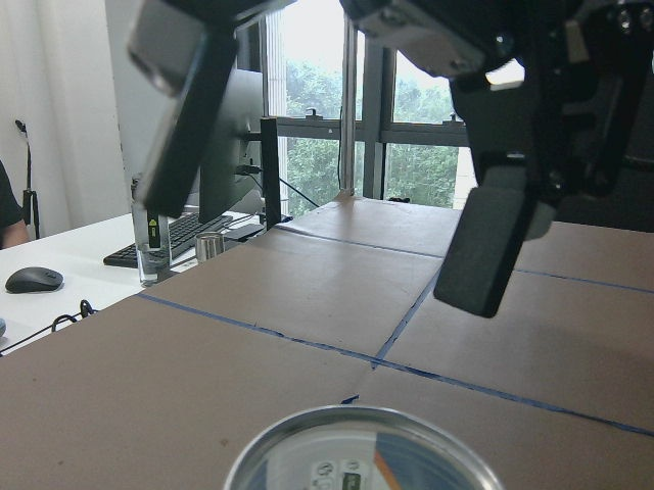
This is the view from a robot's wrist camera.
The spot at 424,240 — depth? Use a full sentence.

The photo places the spot at 424,240 at a depth of 103.5 cm.

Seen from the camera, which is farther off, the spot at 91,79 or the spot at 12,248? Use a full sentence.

Between the spot at 91,79 and the spot at 12,248, the greater distance from the camera belongs to the spot at 91,79.

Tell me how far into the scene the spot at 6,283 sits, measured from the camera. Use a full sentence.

Along the camera's viewing axis, the spot at 6,283 is 96.5 cm out.

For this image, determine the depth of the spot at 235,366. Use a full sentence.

Judging by eye, the spot at 235,366 is 55.8 cm from the camera.

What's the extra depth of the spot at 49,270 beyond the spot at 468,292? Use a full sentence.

With the spot at 468,292 set to zero depth, the spot at 49,270 sits at 78.2 cm.

